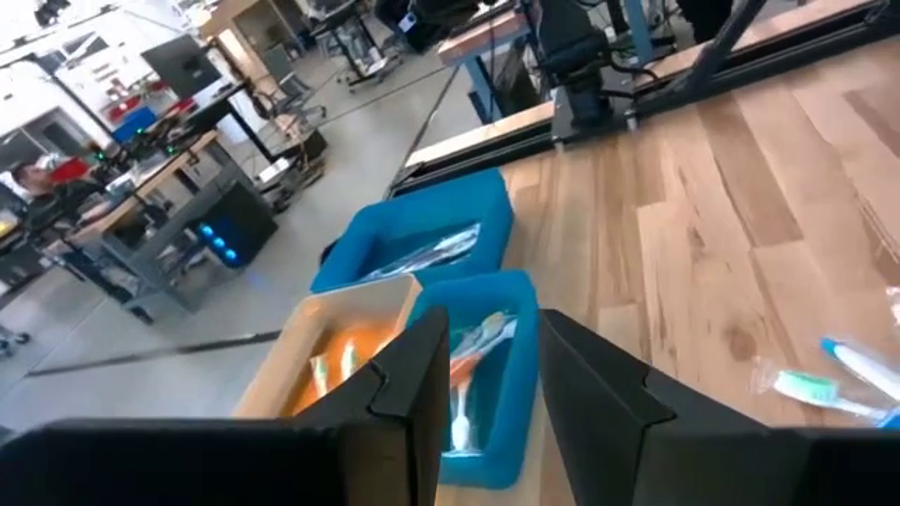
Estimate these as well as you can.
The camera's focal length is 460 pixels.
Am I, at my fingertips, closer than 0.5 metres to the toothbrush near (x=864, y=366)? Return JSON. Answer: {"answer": true}
